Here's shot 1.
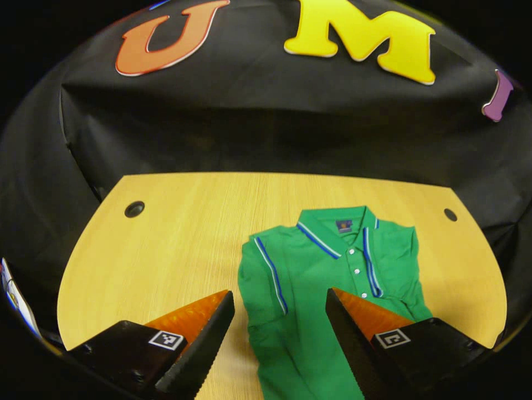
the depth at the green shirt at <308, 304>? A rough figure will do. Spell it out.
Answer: Nineteen centimetres.
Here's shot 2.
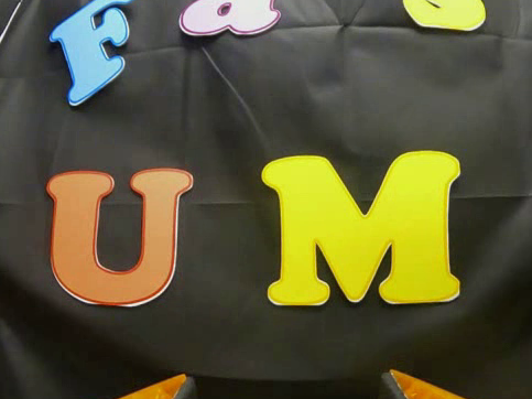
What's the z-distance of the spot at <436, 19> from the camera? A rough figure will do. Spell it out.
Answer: Fifty-seven centimetres.
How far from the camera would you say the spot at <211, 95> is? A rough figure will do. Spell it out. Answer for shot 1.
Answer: Twenty-eight centimetres.
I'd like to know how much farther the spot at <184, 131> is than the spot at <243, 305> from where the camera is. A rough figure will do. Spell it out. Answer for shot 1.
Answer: Fifteen centimetres.
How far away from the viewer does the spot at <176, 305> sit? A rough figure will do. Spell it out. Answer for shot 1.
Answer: Nineteen centimetres.
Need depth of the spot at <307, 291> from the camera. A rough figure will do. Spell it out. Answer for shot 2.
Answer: Fifty-six centimetres.
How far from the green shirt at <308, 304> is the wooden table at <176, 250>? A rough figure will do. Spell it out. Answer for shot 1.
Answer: Twenty-two centimetres.
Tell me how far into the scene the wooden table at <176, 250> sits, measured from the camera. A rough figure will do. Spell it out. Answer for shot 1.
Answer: Twenty-six centimetres.
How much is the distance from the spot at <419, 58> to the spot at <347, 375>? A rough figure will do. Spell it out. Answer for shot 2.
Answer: Sixty-seven centimetres.
